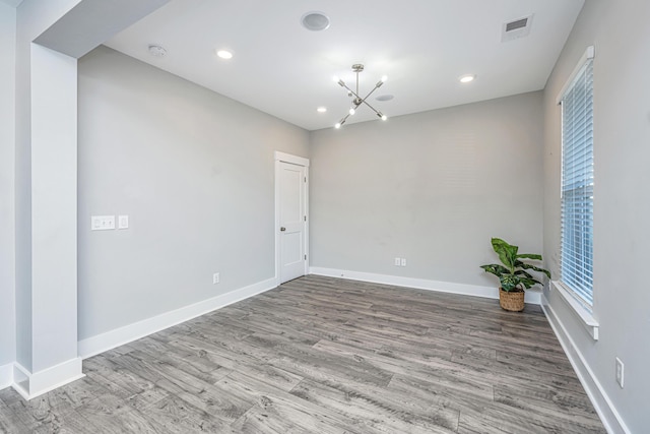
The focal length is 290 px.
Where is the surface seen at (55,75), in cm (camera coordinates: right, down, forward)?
(-195, -102, 208)

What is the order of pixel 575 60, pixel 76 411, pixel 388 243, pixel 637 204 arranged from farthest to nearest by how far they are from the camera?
pixel 388 243
pixel 575 60
pixel 76 411
pixel 637 204

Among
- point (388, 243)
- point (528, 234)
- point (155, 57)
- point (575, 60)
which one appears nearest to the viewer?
point (575, 60)

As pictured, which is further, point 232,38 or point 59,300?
point 232,38

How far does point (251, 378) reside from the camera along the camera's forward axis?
2.20 meters

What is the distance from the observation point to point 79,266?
8.11ft

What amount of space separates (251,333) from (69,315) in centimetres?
149

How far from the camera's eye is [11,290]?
2143 mm

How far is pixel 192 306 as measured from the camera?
11.2ft

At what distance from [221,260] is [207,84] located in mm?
2193

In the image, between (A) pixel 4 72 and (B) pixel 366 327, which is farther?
(B) pixel 366 327

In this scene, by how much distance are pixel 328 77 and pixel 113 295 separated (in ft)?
10.3

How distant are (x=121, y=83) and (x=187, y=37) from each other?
2.73 feet

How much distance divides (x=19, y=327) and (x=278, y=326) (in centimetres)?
207

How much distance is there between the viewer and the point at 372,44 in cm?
262

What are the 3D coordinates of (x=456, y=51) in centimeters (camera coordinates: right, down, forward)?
(125, -158, 274)

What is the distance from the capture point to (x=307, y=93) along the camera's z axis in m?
3.72

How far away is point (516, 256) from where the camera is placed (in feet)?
11.6

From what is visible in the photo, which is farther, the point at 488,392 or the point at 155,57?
the point at 155,57

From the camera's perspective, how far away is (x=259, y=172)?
4371 mm

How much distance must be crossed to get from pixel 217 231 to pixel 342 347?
2144 mm

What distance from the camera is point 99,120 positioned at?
2594 millimetres

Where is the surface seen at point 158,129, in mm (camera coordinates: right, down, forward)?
(-1764, -928, 3059)
